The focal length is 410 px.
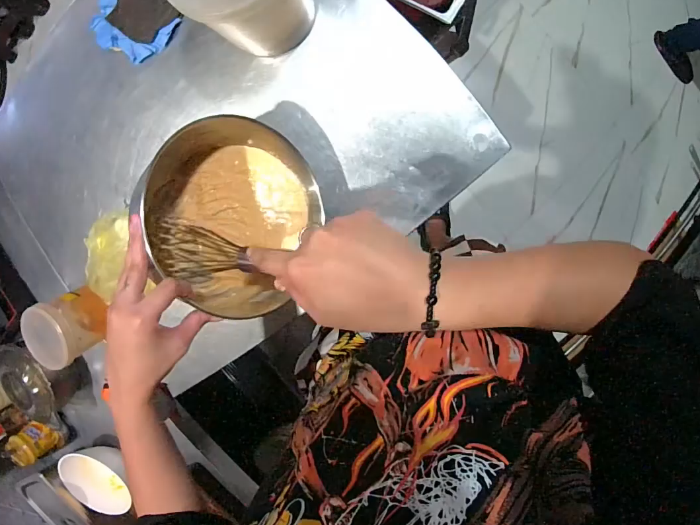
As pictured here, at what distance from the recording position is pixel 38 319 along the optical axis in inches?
17.74

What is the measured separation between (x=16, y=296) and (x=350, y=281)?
2.462 feet

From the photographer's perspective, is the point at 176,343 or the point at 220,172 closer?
the point at 176,343

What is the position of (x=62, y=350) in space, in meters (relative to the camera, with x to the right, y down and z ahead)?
(-0.392, 0.138, 0.455)

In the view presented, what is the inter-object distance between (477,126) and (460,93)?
0.047 m

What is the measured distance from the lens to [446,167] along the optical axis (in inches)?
19.79

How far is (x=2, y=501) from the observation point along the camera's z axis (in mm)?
531

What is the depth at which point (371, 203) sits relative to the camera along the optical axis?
52.3 centimetres

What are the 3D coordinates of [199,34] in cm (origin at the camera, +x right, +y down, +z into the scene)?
(-19.2, -31.0, 45.9)

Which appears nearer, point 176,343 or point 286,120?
point 176,343

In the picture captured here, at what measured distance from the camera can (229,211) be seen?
18.52 inches

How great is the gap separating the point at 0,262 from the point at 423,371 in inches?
31.73

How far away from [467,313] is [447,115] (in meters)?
0.316

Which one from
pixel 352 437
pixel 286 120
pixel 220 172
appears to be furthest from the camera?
pixel 286 120

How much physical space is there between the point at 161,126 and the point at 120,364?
344mm

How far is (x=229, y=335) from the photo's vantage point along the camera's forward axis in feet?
1.881

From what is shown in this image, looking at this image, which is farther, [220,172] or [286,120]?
[286,120]

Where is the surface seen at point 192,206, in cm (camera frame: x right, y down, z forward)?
(-19.5, -6.9, 47.4)

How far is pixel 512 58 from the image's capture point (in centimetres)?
113.5

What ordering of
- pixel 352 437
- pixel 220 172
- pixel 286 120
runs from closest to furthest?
pixel 352 437, pixel 220 172, pixel 286 120

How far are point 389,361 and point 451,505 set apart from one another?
18.6 cm

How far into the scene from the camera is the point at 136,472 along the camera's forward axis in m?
0.324

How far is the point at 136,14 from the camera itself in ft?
1.468
